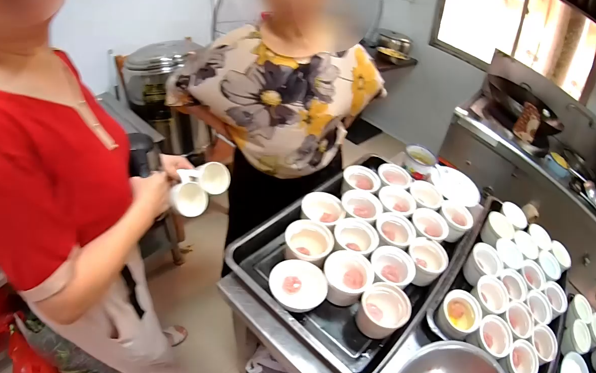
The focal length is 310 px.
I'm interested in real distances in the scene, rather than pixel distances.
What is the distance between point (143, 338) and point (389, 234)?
62.1cm

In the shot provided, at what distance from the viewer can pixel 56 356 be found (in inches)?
30.35

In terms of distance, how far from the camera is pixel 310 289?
58.3 centimetres

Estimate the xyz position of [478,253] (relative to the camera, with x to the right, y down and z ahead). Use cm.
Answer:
(44.7, 14.7, 65.4)

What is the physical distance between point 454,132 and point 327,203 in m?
1.214

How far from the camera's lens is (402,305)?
0.533 m

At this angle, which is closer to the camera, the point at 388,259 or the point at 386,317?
the point at 386,317

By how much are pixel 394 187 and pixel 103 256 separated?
2.255 feet

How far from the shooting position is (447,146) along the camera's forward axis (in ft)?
5.368

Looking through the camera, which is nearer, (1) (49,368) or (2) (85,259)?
(2) (85,259)

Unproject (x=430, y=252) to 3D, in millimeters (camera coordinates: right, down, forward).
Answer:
(308, 141, 659)

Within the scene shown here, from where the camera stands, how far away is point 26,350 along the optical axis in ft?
2.442

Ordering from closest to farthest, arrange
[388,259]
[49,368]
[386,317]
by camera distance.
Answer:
1. [386,317]
2. [388,259]
3. [49,368]

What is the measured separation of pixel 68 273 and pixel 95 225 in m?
0.092

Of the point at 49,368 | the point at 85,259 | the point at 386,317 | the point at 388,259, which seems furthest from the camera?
the point at 49,368

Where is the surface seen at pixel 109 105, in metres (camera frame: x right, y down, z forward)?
(-0.898, -0.427, 1.282)

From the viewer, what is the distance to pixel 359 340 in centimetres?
54.9

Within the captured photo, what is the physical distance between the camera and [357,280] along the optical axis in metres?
0.608

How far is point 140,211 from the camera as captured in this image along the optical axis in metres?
0.462

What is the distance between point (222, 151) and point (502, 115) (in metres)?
1.629

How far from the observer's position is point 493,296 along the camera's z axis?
581 millimetres

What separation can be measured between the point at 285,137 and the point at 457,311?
0.584 metres
